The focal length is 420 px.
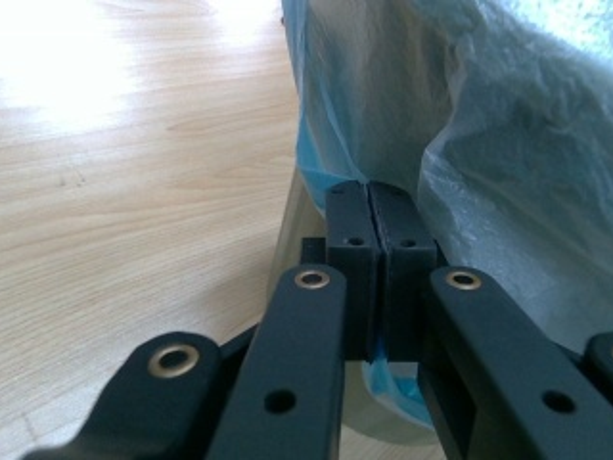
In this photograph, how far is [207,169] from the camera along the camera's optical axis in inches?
11.81

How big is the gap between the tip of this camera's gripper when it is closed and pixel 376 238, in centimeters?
1.7

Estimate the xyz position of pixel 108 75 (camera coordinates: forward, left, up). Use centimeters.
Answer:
(33.3, 15.3, 12.0)

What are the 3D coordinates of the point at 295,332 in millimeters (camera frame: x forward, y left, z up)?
(63, 1, -16)

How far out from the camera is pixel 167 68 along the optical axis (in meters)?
0.36

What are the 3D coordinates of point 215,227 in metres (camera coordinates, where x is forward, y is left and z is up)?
(0.271, 0.057, 0.002)

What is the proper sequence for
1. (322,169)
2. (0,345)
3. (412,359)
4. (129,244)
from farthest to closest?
(129,244) → (0,345) → (322,169) → (412,359)

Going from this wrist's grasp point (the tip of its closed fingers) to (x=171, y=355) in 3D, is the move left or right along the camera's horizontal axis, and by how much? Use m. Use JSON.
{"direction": "left", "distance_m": 0.033}

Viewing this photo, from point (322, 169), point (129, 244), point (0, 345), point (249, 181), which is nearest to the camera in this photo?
point (322, 169)

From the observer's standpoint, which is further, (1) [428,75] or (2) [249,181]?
(2) [249,181]

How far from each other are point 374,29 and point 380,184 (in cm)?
4.2

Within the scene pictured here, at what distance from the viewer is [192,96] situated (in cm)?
34.7

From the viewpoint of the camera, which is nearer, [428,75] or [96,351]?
[428,75]

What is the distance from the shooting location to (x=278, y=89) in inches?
15.35

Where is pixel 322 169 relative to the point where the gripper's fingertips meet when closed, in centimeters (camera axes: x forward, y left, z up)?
(2.8, 0.8, 1.5)

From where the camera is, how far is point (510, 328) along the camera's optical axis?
62 mm

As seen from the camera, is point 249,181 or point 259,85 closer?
point 249,181

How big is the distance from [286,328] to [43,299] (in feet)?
0.64

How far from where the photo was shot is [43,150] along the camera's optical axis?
27.2 centimetres

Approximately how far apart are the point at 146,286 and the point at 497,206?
19.1cm

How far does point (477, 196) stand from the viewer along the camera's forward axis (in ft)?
0.34

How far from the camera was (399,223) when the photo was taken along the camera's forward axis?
0.10 m

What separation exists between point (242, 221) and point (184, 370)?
0.730ft

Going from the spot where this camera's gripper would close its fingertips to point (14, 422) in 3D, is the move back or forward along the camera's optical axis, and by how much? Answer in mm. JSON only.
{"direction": "forward", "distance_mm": 72}

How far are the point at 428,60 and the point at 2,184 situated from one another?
0.826 feet

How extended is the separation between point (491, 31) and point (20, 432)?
22.1cm

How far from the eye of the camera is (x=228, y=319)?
0.23 metres
